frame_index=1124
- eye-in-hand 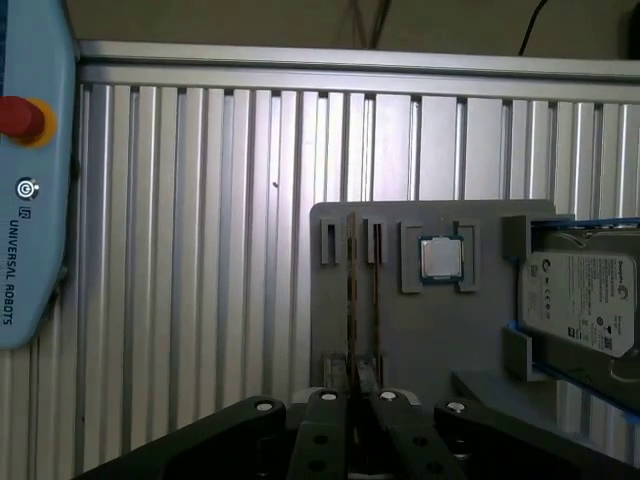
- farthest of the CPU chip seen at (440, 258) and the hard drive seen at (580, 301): the CPU chip
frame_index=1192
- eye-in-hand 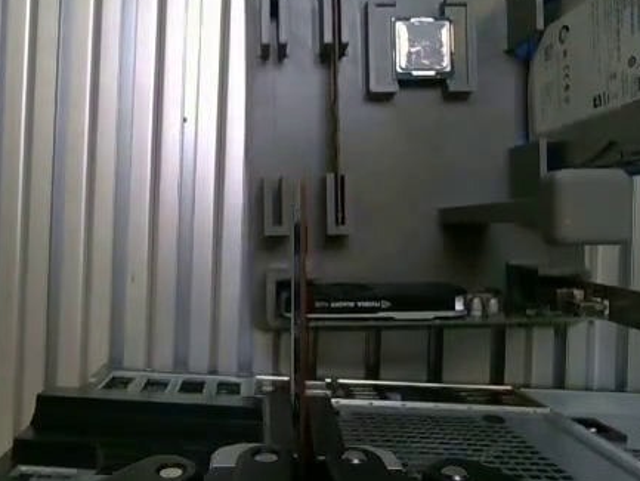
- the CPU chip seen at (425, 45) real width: 35 millimetres
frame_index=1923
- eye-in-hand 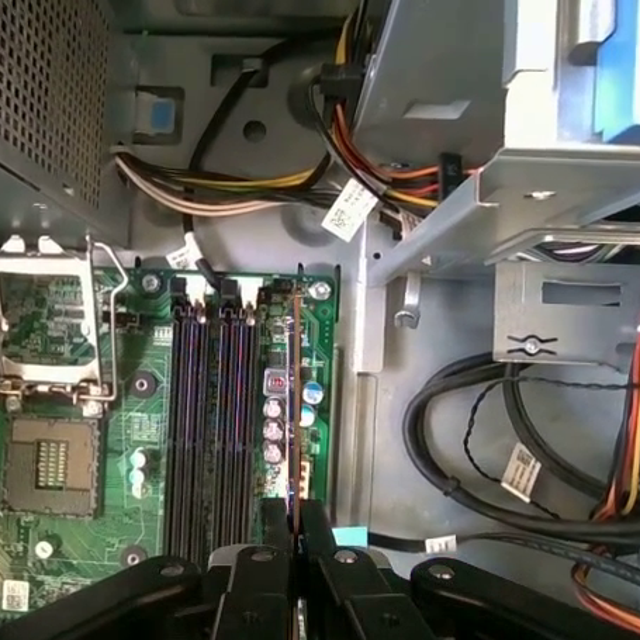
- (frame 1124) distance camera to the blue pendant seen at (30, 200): 294 millimetres
